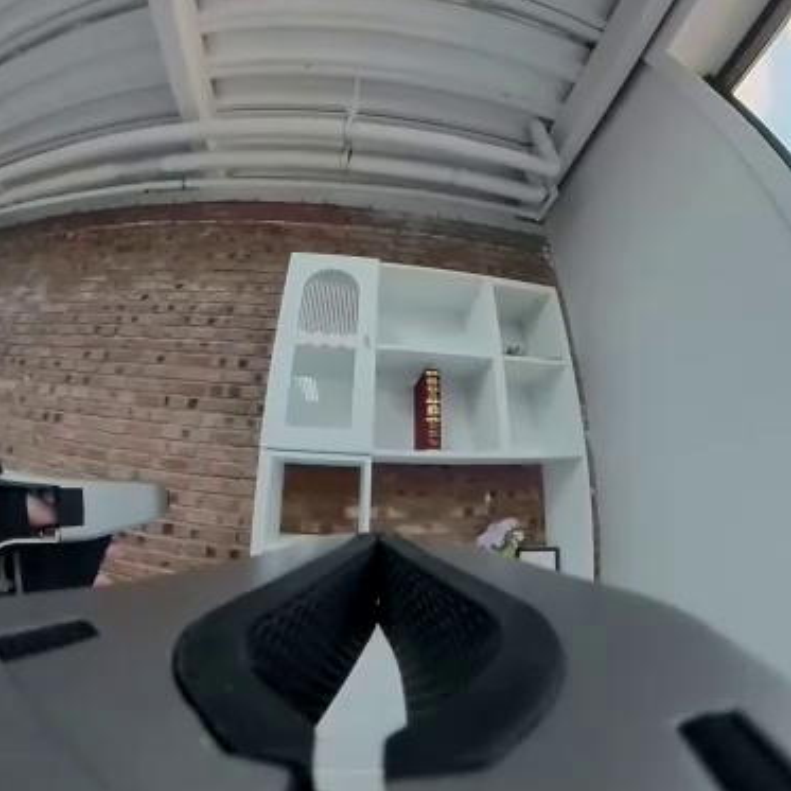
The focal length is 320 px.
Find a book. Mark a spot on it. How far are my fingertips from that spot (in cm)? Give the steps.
Where the fingertips would meet: pixel (354, 533), depth: about 10.7 cm
Book: pixel (429, 408), depth: about 98.0 cm
Forward = object depth - fingertip depth = 98.0 - 10.7 = 87.3 cm
Right of the fingertips: about 17.7 cm
Down from the fingertips: about 2.6 cm
Straight-line distance = sqrt(forward^2 + right^2 + down^2) = sqrt(87.3^2 + 17.7^2 + 2.6^2) = 89.1 cm
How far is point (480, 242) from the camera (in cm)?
156.6
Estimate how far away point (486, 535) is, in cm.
101.3
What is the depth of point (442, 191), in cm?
143.0
